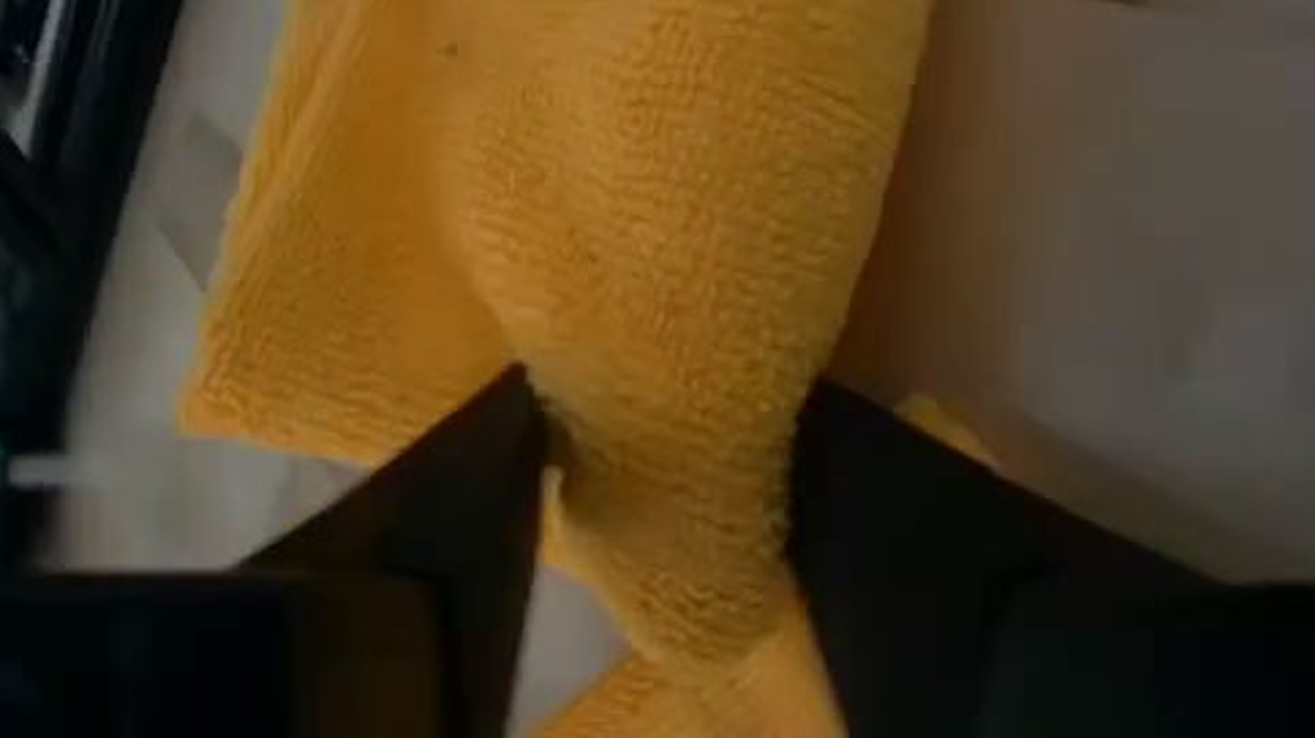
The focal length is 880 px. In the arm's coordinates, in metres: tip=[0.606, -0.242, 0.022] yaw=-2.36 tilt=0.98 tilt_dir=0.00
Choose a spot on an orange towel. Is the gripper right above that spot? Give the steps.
Orange towel: pixel (676, 535)
Where the gripper would land: (676, 409)
Offset right in the picture ≈ 0.006 m
Offset up in the picture ≈ -0.014 m
Picture right, in the arm's axes = (cos(yaw), sin(yaw)) = (cos(-2.36), sin(-2.36)) = (-0.710, -0.704)
Picture up, in the arm's axes = (-sin(yaw), cos(yaw)) = (0.704, -0.710)
Move = offset right × picture right + offset up × picture up = 0.006 × (-0.710, -0.704) + (-0.014) × (0.704, -0.710) = (-0.014, 0.006) m
New position = tip + move = (0.606, -0.242) + (-0.014, 0.006) = (0.592, -0.236) m
Distance to move = √((-0.014)² + 0.006²) = 0.015 m
Lined up (within 0.02 m)? 0.015 < 0.02, so yes
